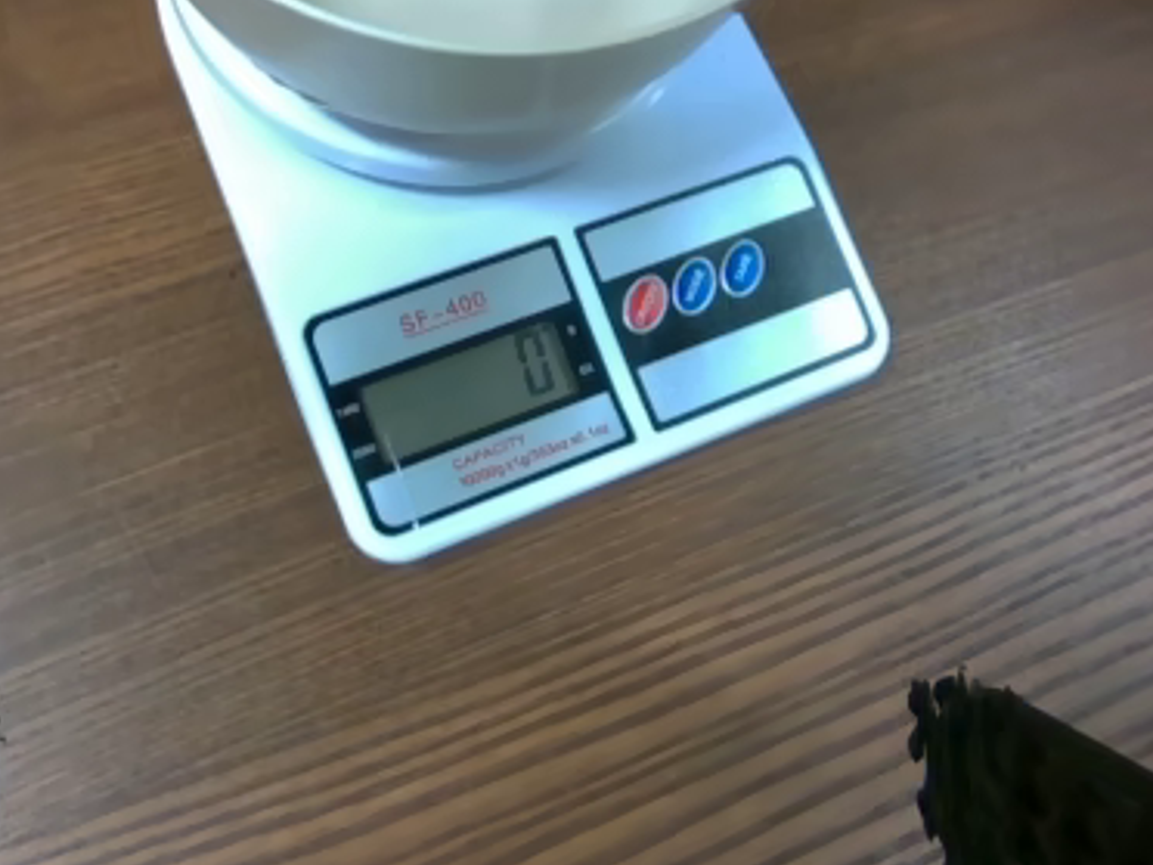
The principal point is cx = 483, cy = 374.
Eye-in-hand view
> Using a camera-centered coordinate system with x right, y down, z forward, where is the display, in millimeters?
(5, 0, 248)
